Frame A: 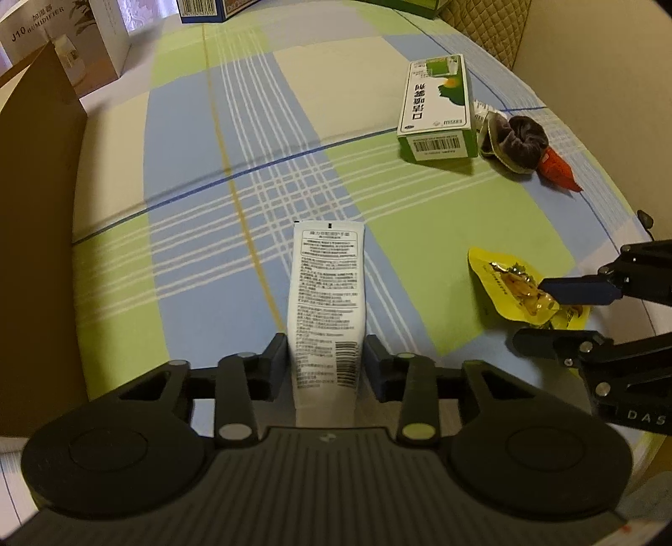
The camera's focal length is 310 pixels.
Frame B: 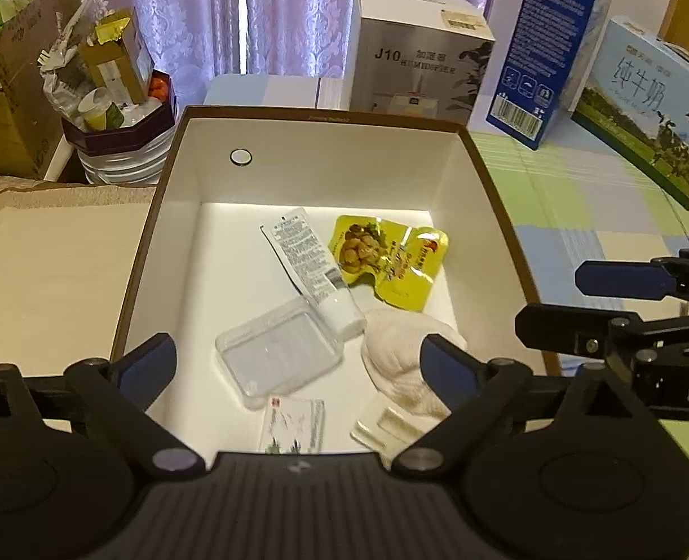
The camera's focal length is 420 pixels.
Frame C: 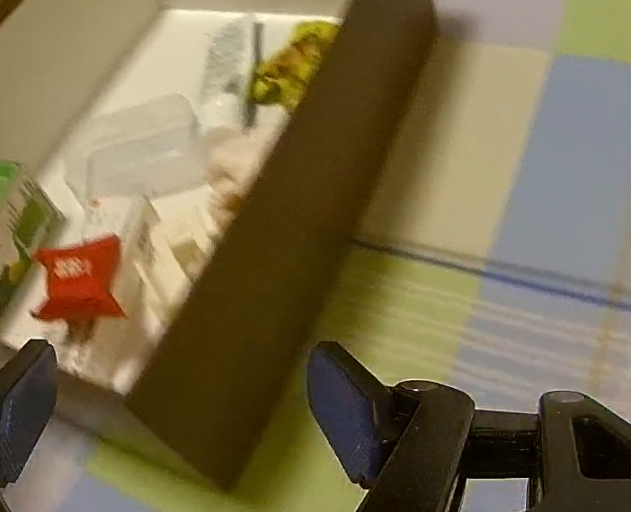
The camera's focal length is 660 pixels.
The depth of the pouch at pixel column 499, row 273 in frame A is one hundred sixty-six millimetres.
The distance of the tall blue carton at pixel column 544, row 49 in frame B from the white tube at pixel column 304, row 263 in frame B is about four hundred six millimetres.
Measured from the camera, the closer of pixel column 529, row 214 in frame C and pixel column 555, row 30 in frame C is pixel column 529, row 214 in frame C.
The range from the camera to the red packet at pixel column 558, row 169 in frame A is two hundred four millimetres.
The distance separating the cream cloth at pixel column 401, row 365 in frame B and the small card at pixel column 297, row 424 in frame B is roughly eighty-one millimetres.
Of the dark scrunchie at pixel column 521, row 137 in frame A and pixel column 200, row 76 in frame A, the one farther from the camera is pixel column 200, row 76 in frame A.
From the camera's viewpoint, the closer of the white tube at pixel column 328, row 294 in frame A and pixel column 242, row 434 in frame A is pixel column 242, row 434 in frame A.
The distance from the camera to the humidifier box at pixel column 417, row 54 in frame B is three hundred forty-eight millimetres.
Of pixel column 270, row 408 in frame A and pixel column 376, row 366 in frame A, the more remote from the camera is pixel column 270, row 408 in frame A.
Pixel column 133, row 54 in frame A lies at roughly three hundred seven millimetres from the camera.
